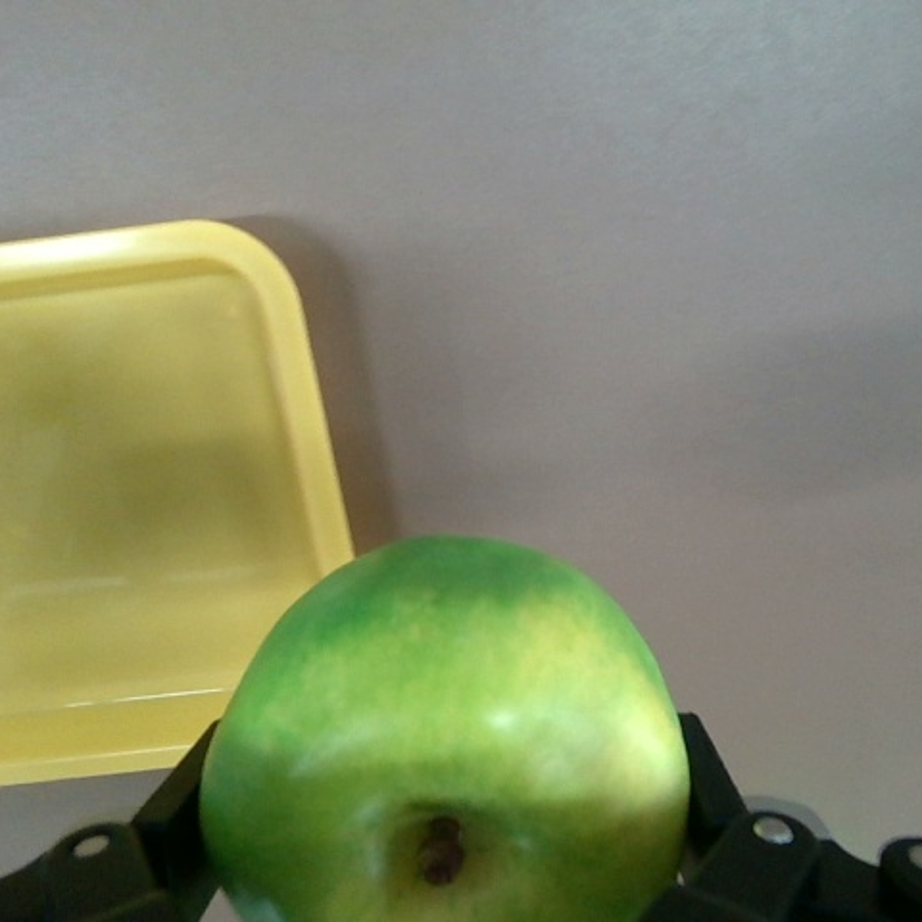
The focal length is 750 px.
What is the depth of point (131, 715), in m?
0.39
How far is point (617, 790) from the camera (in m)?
0.11
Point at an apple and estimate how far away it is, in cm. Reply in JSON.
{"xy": [448, 744], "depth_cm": 10.4}
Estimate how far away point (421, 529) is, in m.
0.37
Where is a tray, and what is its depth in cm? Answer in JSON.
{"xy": [114, 500], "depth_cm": 34.8}
